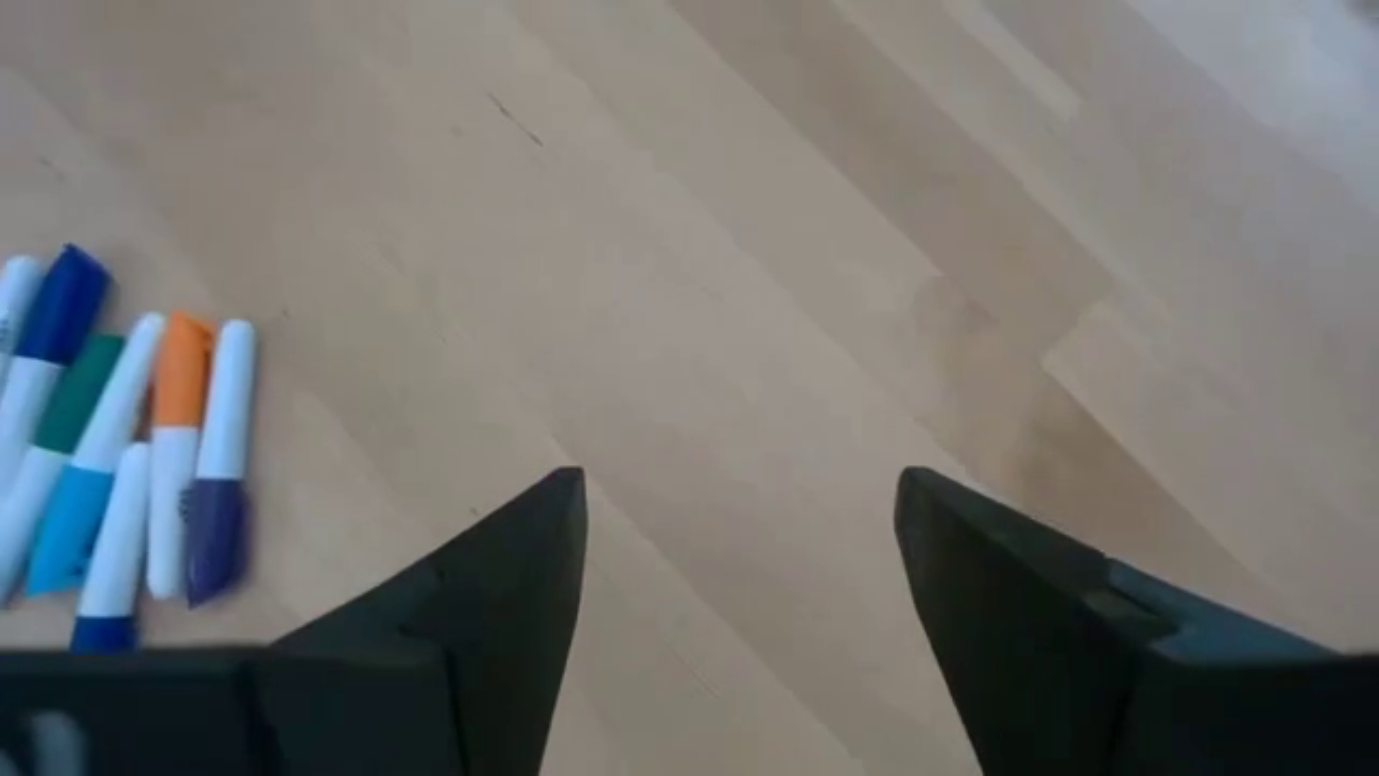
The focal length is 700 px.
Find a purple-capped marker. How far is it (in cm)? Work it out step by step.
Location: (218, 505)
Endpoints: (214, 596), (225, 323)
Size in pixels = sqrt((225 - 214)^2 + (596 - 323)^2) = 273 px
True size ≈ 8.4 cm
Distance from the camera = focal length * true size / size in pixels = 700 * 8.4 / 273 = 21.5 cm
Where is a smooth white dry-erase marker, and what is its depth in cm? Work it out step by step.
Location: (74, 509)
Endpoints: (46, 590), (143, 316)
Size in pixels = sqrt((143 - 46)^2 + (590 - 316)^2) = 291 px
True size ≈ 8.5 cm
Distance from the camera = focal length * true size / size in pixels = 700 * 8.5 / 291 = 20.4 cm
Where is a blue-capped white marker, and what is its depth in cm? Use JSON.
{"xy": [59, 320], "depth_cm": 21.7}
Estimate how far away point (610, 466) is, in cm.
22.9
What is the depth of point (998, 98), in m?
0.267
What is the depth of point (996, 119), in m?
0.265
